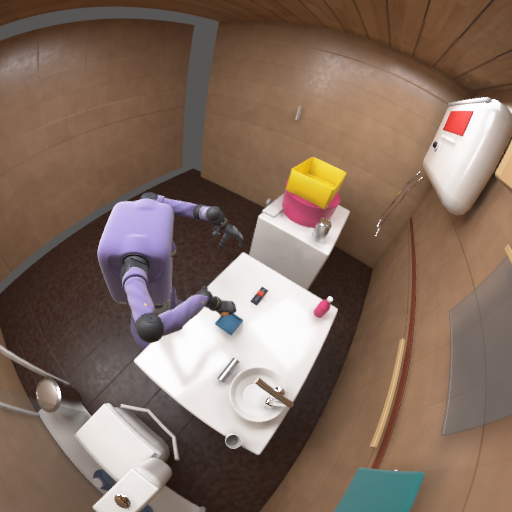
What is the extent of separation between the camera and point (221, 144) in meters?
3.071

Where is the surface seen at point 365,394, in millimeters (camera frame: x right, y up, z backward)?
(731, -924, -1137)

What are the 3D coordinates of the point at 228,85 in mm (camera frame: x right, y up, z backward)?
(-381, 2363, -2394)

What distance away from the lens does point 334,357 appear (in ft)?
6.258

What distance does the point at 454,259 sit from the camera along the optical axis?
3.152 feet

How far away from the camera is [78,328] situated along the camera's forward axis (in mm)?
1559

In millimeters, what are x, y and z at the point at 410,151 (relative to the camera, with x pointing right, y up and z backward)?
(1670, 1129, -1777)

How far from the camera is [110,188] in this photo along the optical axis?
8.910ft

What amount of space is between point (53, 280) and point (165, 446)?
85.10 inches

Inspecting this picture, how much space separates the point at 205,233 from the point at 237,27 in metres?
2.900

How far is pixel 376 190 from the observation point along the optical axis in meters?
2.270

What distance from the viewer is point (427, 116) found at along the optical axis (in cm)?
144.0

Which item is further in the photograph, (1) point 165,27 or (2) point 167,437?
(1) point 165,27

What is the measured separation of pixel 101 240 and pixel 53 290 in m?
1.893

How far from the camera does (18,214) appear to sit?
150.2 centimetres

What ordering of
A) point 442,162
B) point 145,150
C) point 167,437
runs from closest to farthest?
point 442,162 → point 167,437 → point 145,150

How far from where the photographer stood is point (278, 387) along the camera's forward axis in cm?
89.0

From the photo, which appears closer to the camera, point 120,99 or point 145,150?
point 120,99

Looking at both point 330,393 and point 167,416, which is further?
point 330,393

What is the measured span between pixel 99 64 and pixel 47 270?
2.582 metres

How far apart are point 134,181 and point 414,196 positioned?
13.093 feet

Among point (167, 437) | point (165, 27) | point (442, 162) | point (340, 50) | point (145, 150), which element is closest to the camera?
point (442, 162)

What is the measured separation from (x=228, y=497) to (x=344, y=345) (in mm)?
1800
